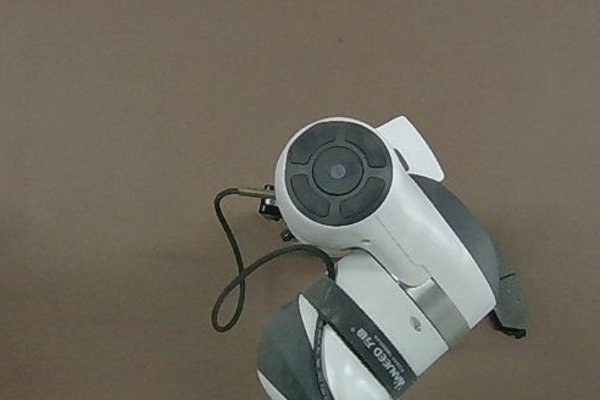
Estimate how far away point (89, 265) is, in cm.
86.5
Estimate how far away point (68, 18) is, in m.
0.899
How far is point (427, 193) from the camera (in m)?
0.571
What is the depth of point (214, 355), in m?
0.858
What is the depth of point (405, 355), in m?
0.552
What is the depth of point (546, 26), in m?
0.908
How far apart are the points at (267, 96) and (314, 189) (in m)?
0.386
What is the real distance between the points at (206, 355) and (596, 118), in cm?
48.1
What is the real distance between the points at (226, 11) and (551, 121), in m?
0.370
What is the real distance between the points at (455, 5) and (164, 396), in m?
0.517
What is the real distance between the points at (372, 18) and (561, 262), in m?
0.328
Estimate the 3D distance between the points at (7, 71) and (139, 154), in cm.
16.8
